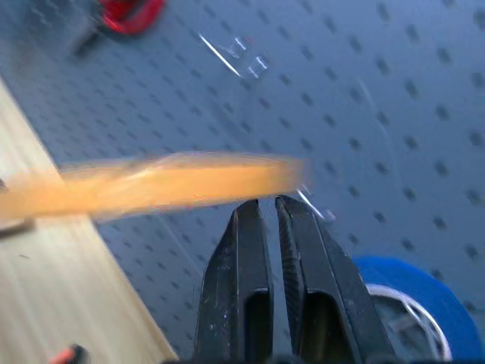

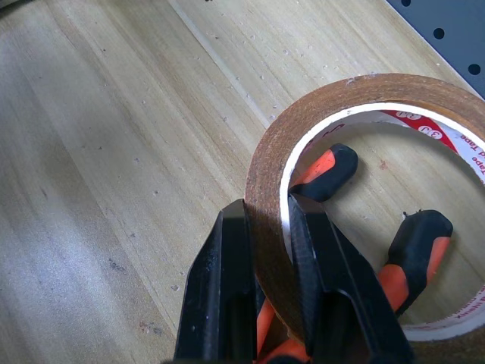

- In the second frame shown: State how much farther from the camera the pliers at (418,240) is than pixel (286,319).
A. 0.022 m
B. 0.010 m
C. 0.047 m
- A
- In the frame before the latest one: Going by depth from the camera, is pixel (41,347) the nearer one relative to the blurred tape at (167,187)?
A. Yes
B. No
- B
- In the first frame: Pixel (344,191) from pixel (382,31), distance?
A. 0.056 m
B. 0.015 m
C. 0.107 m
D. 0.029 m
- C
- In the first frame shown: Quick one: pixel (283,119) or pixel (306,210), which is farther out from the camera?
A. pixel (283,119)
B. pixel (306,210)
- A
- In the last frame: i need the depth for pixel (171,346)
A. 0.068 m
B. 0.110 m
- B
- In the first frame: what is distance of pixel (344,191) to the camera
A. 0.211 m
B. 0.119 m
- A
